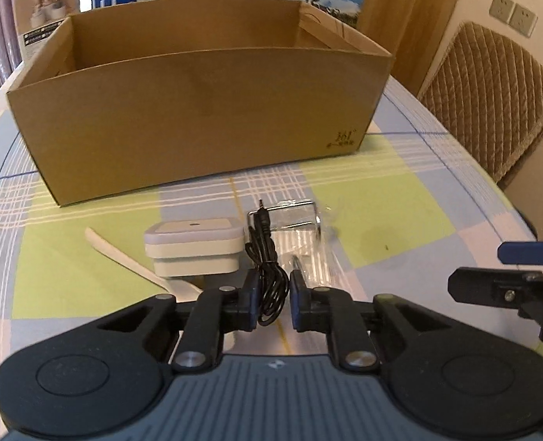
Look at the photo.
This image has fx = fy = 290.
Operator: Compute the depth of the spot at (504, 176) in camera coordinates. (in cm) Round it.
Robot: 67
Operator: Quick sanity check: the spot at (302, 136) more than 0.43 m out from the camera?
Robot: no
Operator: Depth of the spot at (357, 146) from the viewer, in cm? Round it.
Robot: 33
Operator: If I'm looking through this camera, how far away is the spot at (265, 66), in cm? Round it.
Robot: 20
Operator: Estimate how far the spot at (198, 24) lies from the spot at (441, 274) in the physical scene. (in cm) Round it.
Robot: 42
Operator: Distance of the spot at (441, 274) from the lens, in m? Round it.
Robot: 0.24
